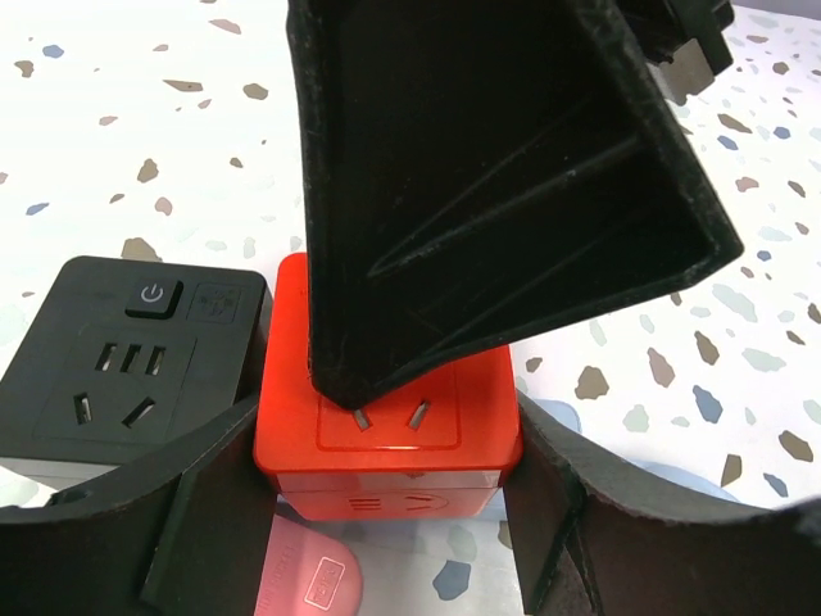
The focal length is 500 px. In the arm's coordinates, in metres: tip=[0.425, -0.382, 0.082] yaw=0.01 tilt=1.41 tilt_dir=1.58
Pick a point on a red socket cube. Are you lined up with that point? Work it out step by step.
Red socket cube: at (411, 456)
Where the gripper would land, going straight down: (391, 394)
Offset right in the image ~ 0.005 m
Offset up in the image ~ -0.028 m
Image right, in the arm's axes = (cos(yaw), sin(yaw)) = (cos(0.01), sin(0.01)) = (1.000, 0.010)
Image up, in the arm's axes = (-sin(yaw), cos(yaw)) = (-0.010, 1.000)
Move = offset right * image right + offset up * image up = 0.005 * (1.000, 0.010) + (-0.028) * (-0.010, 1.000) = (0.005, -0.028) m
New position = tip + move = (0.425, -0.382) + (0.005, -0.028) = (0.430, -0.410) m
Distance to move = sqrt(0.005**2 + (-0.028)**2) = 0.028 m
Lined up (within 0.02 m)? 0.028 >= 0.02, so no
